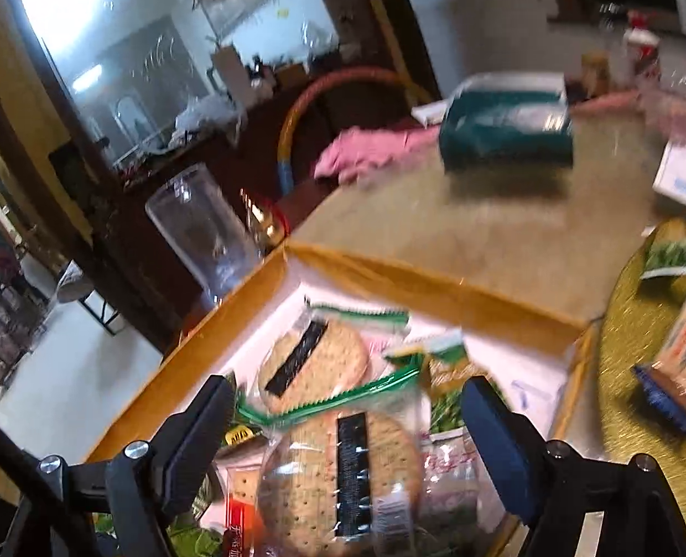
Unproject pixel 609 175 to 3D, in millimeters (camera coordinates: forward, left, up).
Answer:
(294, -308, 123)

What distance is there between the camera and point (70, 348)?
217.2 cm

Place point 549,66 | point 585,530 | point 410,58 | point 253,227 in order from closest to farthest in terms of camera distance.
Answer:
1. point 585,530
2. point 253,227
3. point 549,66
4. point 410,58

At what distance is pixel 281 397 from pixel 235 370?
0.224ft

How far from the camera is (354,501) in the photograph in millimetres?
110

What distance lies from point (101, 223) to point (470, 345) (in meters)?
1.184

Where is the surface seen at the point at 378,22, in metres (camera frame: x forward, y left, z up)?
(1.171, -0.147, 1.111)

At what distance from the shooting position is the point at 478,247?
0.297 meters

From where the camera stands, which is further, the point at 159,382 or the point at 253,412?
the point at 159,382

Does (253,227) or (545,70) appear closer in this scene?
(253,227)

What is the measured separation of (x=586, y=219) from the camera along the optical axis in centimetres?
26.6

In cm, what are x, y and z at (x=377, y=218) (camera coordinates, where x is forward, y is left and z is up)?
(39.3, -4.0, 7.0)

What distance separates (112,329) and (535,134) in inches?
102.57

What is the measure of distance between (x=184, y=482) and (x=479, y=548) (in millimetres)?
110

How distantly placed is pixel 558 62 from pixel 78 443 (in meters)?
3.107

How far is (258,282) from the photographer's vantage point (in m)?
0.263

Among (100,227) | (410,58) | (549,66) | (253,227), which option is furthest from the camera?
(410,58)

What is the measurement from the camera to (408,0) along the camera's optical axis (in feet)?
3.854

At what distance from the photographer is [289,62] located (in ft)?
3.707

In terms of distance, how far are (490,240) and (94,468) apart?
324mm

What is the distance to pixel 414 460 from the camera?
119mm

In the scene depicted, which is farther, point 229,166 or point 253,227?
point 229,166

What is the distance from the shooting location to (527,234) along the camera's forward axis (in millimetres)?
285
